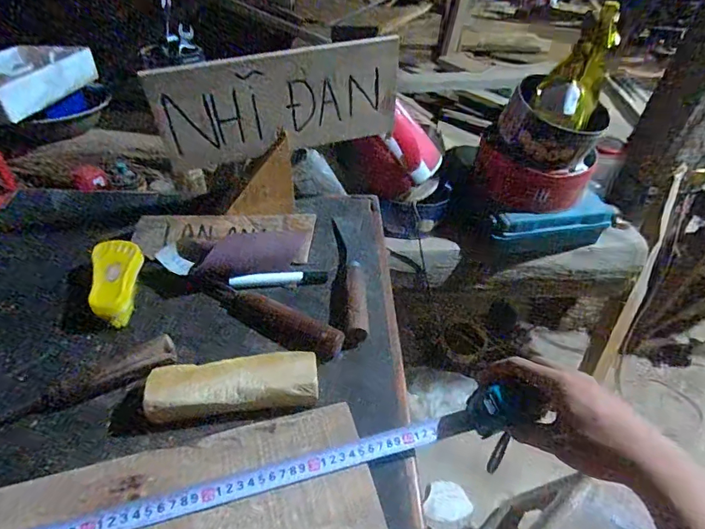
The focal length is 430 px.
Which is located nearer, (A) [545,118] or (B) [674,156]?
(A) [545,118]

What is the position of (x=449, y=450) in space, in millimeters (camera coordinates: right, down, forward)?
(250, 482, 1102)

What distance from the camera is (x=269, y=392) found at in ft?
1.478

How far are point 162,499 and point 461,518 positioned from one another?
2.838 feet

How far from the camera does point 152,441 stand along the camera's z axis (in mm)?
419

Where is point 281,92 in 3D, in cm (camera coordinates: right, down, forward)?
(-9.9, -24.0, 59.3)

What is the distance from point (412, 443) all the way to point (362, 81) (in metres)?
0.484

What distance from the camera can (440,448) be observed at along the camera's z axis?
1.103 metres

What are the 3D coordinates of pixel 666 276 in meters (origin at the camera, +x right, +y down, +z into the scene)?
(0.921, 0.036, 1.250)

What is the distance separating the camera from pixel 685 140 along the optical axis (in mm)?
929

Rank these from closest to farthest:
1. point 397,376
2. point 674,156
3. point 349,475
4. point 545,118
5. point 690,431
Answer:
point 349,475, point 397,376, point 545,118, point 674,156, point 690,431

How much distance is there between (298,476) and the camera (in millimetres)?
409

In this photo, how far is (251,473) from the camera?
40.8 cm

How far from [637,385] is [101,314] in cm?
147.6

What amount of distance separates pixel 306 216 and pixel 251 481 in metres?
0.383

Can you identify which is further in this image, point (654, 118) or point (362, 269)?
point (654, 118)

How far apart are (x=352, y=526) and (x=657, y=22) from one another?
1.109m

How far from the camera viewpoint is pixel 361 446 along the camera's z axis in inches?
16.99

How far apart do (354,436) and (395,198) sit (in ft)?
1.813

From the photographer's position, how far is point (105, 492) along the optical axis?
1.265 ft

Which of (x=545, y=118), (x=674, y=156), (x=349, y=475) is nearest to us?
(x=349, y=475)

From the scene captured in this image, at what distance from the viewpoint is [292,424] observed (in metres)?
0.444

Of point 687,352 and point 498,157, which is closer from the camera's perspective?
point 498,157
